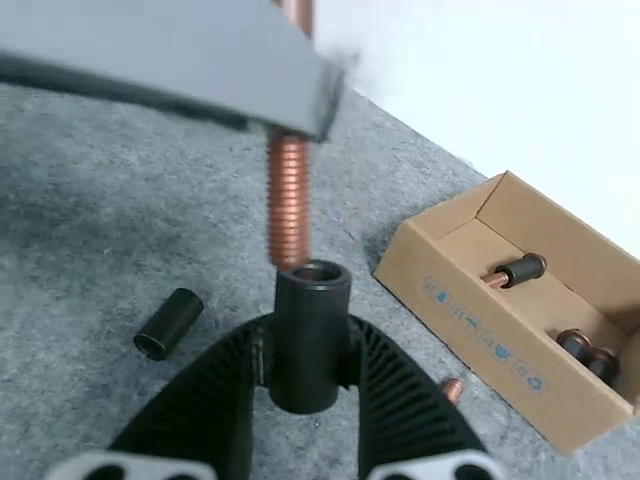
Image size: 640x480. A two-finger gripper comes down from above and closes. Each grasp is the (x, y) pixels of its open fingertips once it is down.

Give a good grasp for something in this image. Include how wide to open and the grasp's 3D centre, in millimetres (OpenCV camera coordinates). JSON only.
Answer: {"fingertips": [[135, 309], [208, 342]], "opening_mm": 41, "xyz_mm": [-80, 43, 228]}

